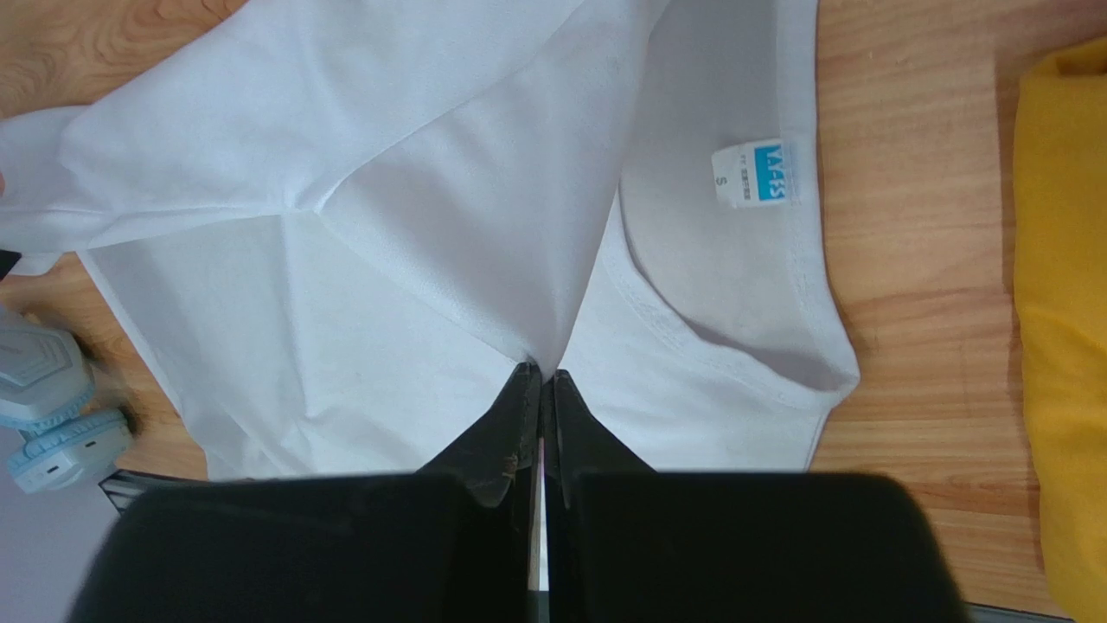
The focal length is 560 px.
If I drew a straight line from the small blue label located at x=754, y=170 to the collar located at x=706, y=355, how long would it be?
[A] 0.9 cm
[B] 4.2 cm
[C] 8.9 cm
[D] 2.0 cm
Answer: [C]
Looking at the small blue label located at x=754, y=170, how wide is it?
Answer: 2.7 cm
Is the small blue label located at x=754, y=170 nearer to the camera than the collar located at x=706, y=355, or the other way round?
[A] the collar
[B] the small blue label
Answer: [B]
